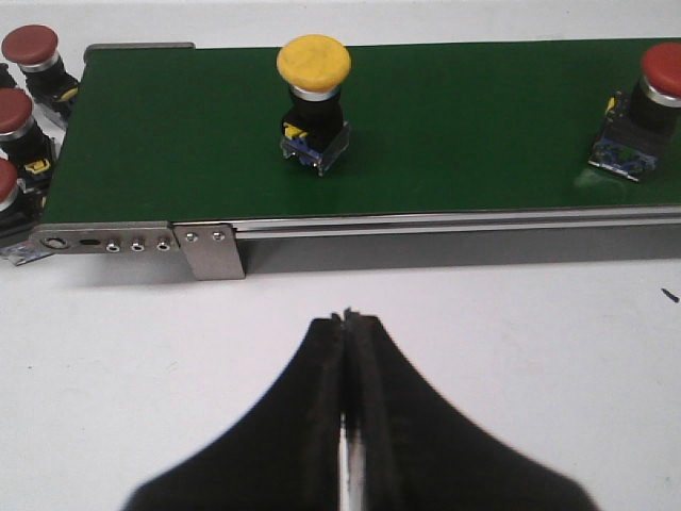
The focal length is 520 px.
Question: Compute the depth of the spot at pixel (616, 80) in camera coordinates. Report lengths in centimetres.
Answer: About 37.2 cm from the camera.

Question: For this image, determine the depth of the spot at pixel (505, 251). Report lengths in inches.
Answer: 14.9 in.

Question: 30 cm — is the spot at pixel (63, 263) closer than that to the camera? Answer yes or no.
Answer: no

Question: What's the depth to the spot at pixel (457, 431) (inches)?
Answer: It's about 2.8 in away.

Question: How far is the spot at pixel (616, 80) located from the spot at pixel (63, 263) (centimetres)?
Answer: Roughly 40.8 cm in a straight line.

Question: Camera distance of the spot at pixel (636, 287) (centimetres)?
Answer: About 36.5 cm.

